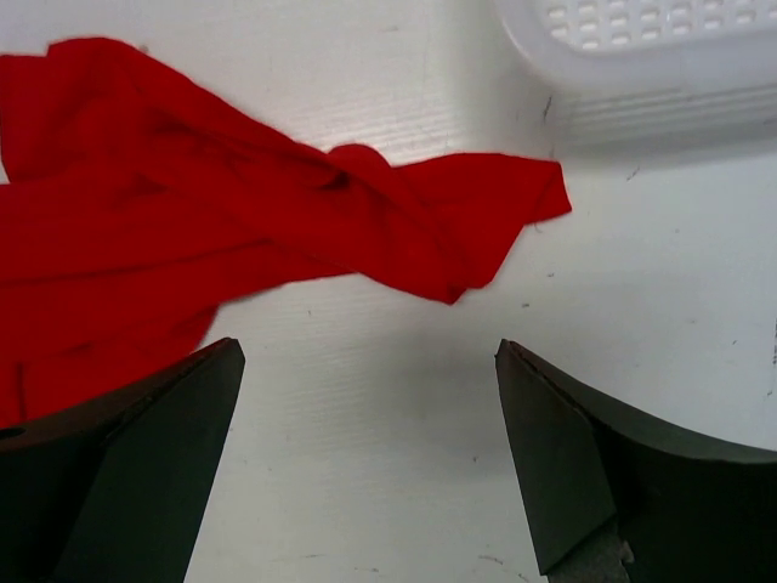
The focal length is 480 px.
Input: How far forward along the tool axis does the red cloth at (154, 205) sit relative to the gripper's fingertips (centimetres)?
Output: approximately 12.6 cm
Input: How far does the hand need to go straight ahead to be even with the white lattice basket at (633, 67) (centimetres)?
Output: approximately 17.7 cm
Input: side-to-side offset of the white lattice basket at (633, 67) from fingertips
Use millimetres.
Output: 137 mm to the right
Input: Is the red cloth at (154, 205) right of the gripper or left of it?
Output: left
